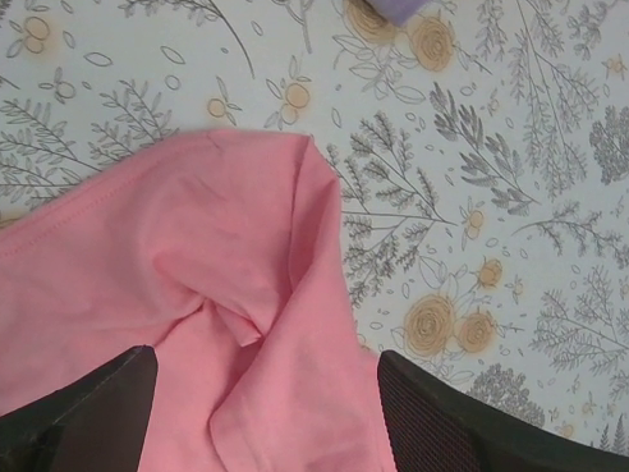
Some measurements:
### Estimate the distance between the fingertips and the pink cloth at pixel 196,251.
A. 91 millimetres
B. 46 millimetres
A

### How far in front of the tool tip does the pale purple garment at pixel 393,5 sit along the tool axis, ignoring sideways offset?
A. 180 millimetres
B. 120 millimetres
A

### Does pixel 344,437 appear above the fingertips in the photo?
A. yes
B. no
B

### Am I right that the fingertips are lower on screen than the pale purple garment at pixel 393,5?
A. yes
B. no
A

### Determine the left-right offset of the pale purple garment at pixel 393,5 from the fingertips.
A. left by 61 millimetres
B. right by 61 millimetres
B

